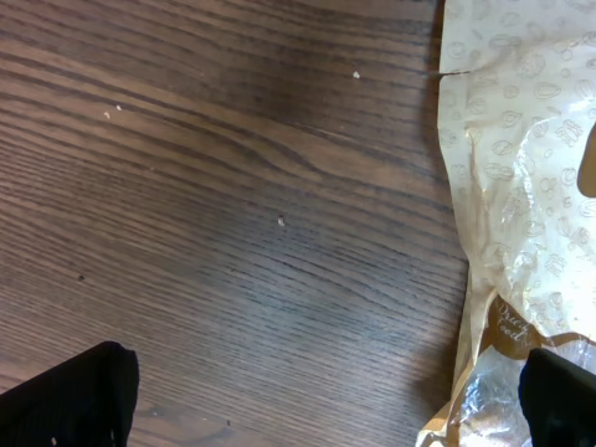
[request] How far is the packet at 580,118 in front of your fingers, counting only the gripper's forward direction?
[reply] roughly 0.044 m
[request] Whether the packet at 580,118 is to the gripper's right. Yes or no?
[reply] yes
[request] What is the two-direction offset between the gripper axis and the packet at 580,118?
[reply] right 0.073 m and up 0.049 m
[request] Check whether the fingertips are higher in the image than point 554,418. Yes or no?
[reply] yes
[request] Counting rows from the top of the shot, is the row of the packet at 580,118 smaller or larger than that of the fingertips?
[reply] smaller
